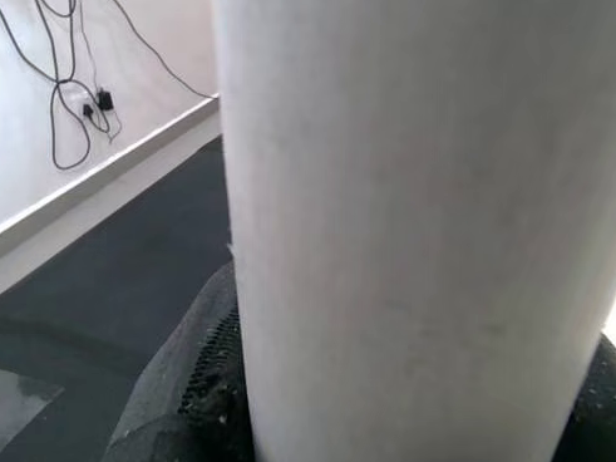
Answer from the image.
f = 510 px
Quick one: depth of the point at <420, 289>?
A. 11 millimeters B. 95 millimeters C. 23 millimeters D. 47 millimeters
D. 47 millimeters
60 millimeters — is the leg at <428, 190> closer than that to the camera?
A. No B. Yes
B. Yes
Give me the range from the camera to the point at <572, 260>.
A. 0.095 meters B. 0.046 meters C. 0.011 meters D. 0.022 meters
B. 0.046 meters
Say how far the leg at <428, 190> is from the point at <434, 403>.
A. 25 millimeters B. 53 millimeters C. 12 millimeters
A. 25 millimeters
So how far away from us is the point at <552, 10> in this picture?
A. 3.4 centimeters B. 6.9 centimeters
A. 3.4 centimeters
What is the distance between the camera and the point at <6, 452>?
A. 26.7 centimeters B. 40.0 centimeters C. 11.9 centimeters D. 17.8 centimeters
D. 17.8 centimeters
